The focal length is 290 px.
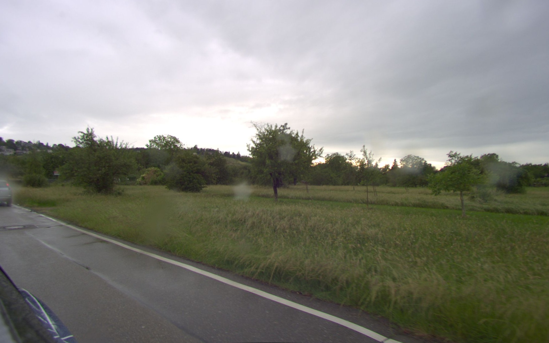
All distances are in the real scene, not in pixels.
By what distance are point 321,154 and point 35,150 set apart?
37.0 metres

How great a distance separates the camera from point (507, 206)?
16830mm

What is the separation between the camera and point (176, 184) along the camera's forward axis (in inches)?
1162

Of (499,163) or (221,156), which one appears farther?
(221,156)

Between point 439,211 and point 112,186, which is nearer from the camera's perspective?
point 439,211

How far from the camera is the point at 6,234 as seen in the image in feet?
28.7

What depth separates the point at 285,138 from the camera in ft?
76.4

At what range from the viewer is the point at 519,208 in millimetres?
16480

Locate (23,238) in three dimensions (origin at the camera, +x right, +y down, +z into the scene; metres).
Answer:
(-6.92, 1.85, 8.00)

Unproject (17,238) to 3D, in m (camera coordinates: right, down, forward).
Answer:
(-6.98, 1.84, 7.88)

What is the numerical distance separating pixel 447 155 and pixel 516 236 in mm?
8995

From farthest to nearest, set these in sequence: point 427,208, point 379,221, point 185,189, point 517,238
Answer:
1. point 185,189
2. point 427,208
3. point 379,221
4. point 517,238

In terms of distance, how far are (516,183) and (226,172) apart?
51.8 m

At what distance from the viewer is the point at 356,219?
31.8ft

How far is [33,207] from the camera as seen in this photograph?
56.6 feet

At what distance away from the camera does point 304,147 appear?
20761mm

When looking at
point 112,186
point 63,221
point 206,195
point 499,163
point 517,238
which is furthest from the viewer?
point 499,163

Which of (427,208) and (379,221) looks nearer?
(379,221)

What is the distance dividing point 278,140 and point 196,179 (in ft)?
40.1

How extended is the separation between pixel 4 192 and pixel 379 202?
963 inches

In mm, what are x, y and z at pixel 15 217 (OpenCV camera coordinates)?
(-11299, 2029, 12657)

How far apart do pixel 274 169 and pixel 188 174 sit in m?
13.0

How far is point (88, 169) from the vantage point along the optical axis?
22.2 metres
